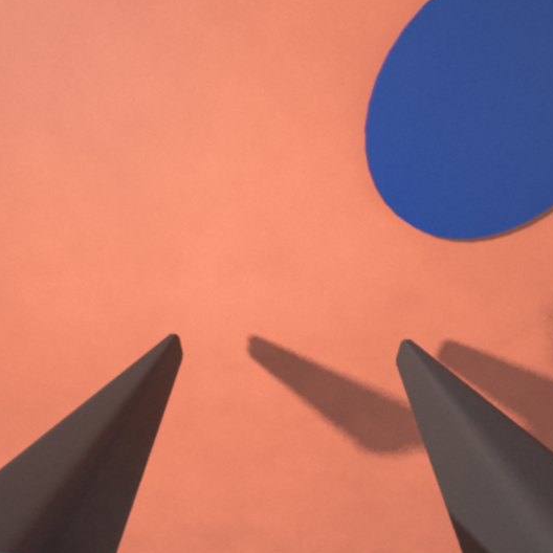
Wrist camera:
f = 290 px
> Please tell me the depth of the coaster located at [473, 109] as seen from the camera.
9.9 cm
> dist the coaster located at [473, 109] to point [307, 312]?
10.1 cm
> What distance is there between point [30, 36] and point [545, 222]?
20.2 cm
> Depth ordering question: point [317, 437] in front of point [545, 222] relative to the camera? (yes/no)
no
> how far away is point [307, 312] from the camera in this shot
14.1 cm
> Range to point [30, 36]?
9.3 cm
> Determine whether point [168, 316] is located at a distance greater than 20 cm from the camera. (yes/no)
no
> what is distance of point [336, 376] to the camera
16.0 cm
